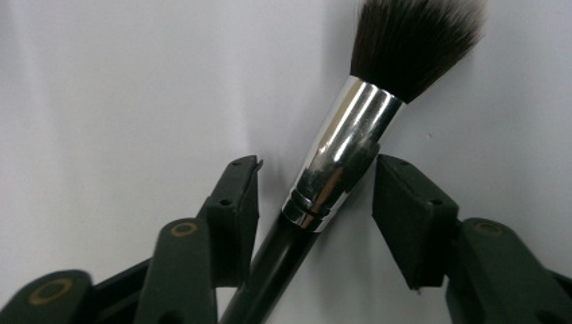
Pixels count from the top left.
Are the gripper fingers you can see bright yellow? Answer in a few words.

No, they're black.

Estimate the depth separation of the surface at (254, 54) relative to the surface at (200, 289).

approx. 5.8 cm

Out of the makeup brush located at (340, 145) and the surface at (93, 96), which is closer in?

the makeup brush located at (340, 145)

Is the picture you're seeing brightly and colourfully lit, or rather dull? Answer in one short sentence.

The lighting is rather dull and greyish.

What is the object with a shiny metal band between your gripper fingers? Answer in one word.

Brush

